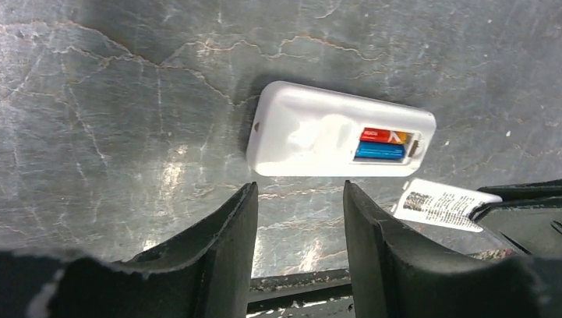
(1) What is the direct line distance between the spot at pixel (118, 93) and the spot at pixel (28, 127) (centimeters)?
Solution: Approximately 3.4cm.
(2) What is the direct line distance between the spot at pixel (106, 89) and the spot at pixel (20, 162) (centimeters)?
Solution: Approximately 4.3cm.
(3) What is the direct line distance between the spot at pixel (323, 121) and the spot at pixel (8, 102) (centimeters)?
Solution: Approximately 12.8cm.
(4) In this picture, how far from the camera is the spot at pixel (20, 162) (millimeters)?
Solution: The depth is 136mm.
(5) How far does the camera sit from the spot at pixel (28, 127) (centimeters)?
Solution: The camera is 13.2cm from the spot at pixel (28, 127).
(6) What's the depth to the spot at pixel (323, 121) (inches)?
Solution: The spot at pixel (323, 121) sits about 6.8in away.
